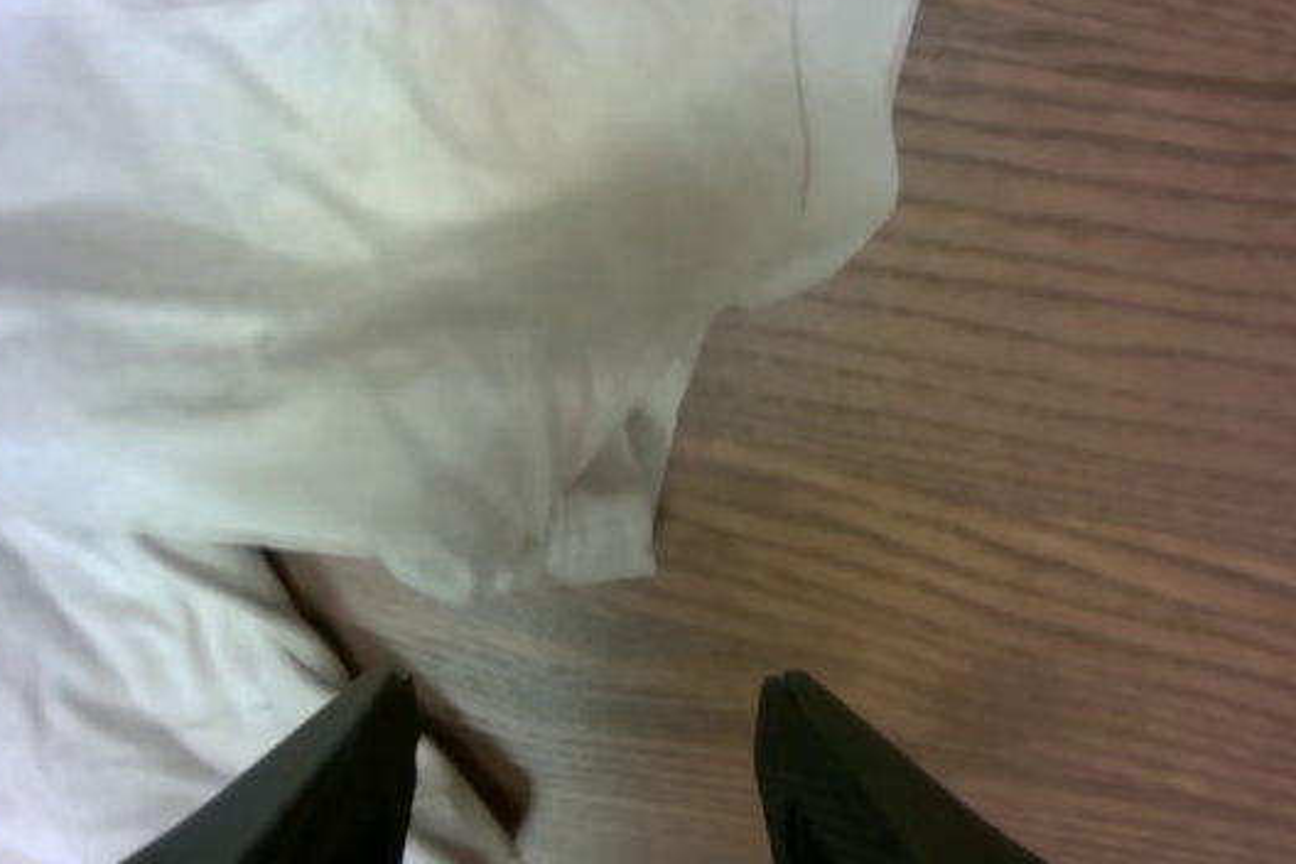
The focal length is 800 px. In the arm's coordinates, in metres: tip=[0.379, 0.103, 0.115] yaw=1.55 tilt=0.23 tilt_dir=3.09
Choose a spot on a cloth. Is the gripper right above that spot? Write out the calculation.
Cloth: pixel (283, 249)
Where the gripper would land: (583, 456)
Gap right in the image ≈ -0.078 m
Gap up in the image ≈ 0.054 m
Image right, in the arm's axes = (cos(yaw), sin(yaw)) = (cos(1.55), sin(1.55)) = (0.021, 1.000)
Image up, in the arm's axes = (-sin(yaw), cos(yaw)) = (-1.000, 0.021)
Move = gap right × image right + gap up × image up = -0.078 × (0.021, 1.000) + 0.054 × (-1.000, 0.021) = (-0.056, -0.077) m
New position = tip + move = (0.379, 0.103) + (-0.056, -0.077) = (0.323, 0.026) m
Length of the move = √((-0.056)² + (-0.077)²) = 0.095 m
Lined up (within 0.02 m)? 0.095 ≥ 0.02, so no
